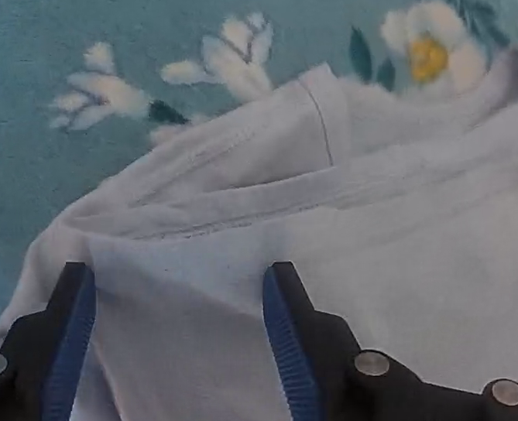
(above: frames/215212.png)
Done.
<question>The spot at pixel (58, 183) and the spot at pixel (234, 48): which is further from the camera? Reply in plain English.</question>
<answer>From the camera's viewpoint, the farther of the spot at pixel (58, 183) and the spot at pixel (234, 48) is the spot at pixel (234, 48).</answer>
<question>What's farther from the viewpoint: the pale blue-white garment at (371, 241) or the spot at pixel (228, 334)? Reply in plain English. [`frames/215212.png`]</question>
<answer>Checking the pale blue-white garment at (371, 241) against the spot at pixel (228, 334), the farther from the camera turns out to be the pale blue-white garment at (371, 241).</answer>
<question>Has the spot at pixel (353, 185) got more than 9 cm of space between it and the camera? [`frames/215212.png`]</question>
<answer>Yes.</answer>
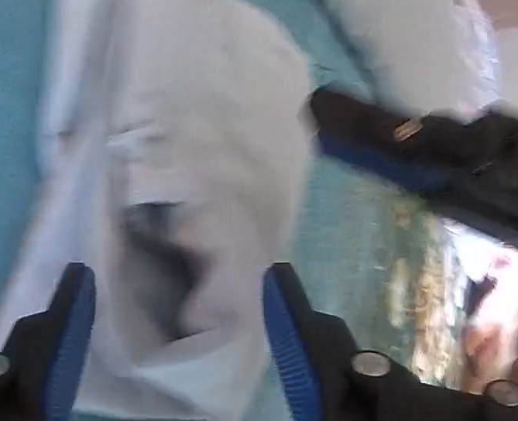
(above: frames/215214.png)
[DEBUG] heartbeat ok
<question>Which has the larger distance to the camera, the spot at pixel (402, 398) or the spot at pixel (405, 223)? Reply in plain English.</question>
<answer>When the spot at pixel (402, 398) and the spot at pixel (405, 223) are compared by camera distance, the farther is the spot at pixel (405, 223).</answer>
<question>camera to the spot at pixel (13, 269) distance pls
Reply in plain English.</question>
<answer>The estimated depth of the spot at pixel (13, 269) from the camera is 20.4 cm.</answer>
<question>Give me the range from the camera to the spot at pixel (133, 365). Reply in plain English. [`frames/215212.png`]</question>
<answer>The spot at pixel (133, 365) sits 12.7 cm from the camera.</answer>
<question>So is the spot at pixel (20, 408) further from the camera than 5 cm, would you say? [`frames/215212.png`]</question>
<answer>Yes.</answer>
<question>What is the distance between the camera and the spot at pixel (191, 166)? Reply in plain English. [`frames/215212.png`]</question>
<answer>The camera sees the spot at pixel (191, 166) at a depth of 14.0 cm.</answer>
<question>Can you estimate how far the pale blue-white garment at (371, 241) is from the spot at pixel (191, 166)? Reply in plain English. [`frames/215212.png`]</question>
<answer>The pale blue-white garment at (371, 241) lies at a distance from the spot at pixel (191, 166) of about 6.5 cm.</answer>
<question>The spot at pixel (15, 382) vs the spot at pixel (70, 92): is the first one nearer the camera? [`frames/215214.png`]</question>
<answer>Yes.</answer>
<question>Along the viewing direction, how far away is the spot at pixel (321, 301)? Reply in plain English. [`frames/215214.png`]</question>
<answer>The depth of the spot at pixel (321, 301) is 47.0 cm.</answer>
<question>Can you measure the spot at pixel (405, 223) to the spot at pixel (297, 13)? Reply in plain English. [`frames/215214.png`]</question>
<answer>The spot at pixel (405, 223) and the spot at pixel (297, 13) sit about 37.5 cm from each other.</answer>
